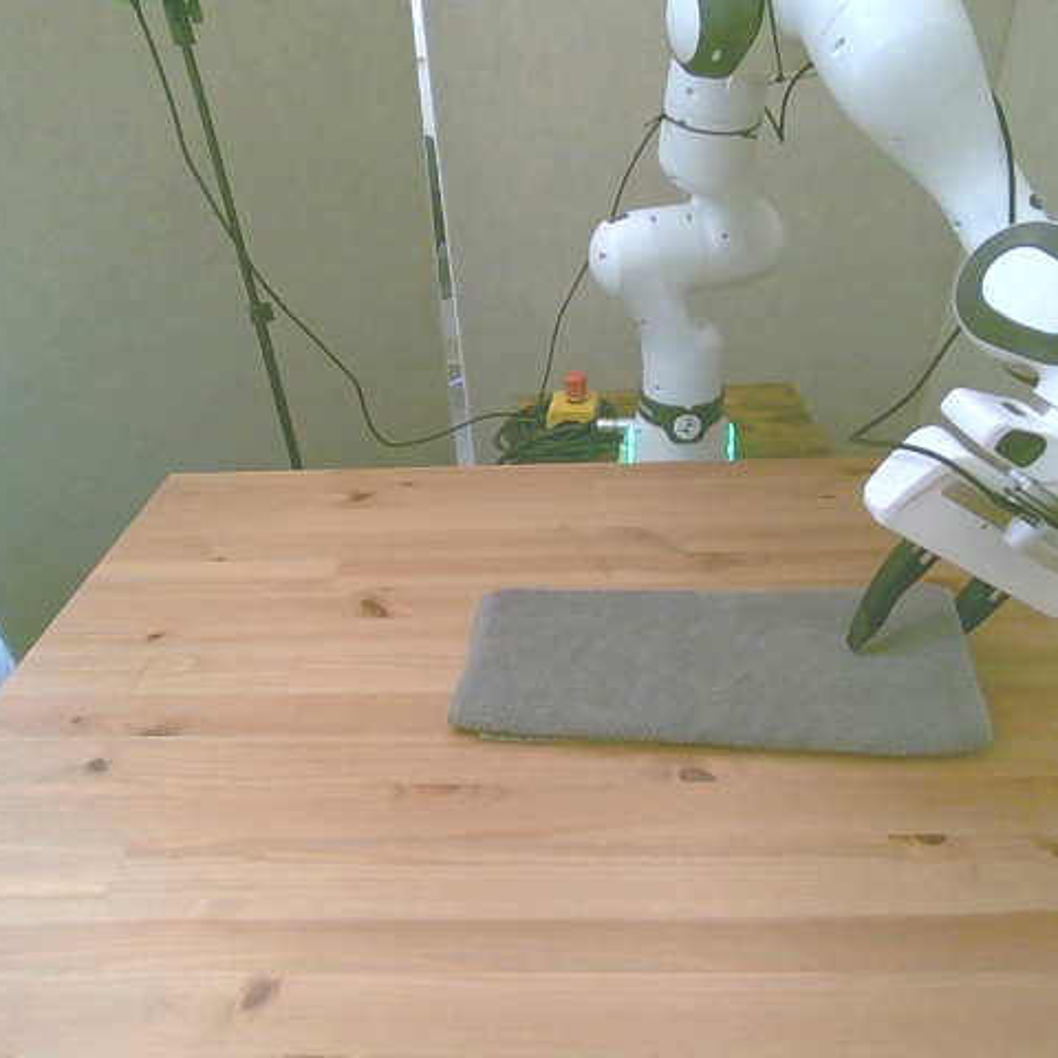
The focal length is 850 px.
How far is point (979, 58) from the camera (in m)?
0.640
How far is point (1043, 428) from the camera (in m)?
0.558
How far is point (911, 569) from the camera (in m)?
0.624
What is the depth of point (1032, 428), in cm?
55.4
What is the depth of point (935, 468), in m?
0.569
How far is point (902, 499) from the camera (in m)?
0.582
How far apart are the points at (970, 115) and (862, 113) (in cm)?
8.2
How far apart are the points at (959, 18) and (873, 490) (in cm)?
35.4
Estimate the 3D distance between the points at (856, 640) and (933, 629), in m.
0.070
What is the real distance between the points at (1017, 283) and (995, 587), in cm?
22.0
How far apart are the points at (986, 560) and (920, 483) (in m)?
0.094
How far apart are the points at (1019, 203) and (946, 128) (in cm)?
8.4
